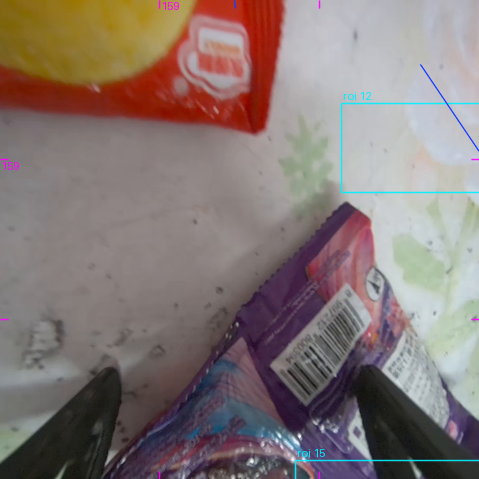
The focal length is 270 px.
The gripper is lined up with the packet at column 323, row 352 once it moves 0.028 meters to the right and 0.014 meters up.
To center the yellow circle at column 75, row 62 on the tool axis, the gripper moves 0.036 meters to the left and 0.092 meters up.
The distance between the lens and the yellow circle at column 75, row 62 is 0.060 meters.
